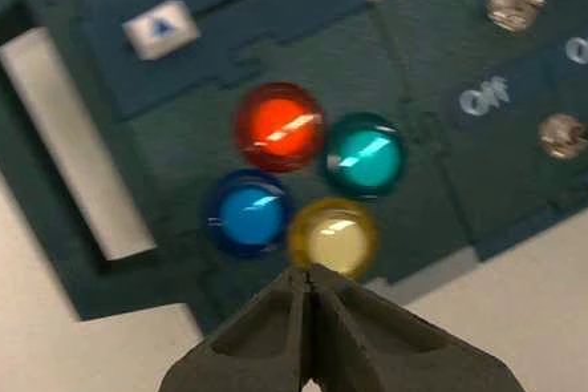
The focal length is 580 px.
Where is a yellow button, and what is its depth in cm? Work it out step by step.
Location: (333, 235)
Edges: (289, 225), (377, 245)
Size in the image = sqrt((377 - 289)^2 + (245 - 225)^2) = 90 px
True size ≈ 3.4 cm
Depth = focal length * true size / size in the image = 580 * 3.4 / 90 = 21.9 cm
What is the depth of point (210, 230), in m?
0.209
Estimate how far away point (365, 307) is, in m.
0.108
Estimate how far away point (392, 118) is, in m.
0.217
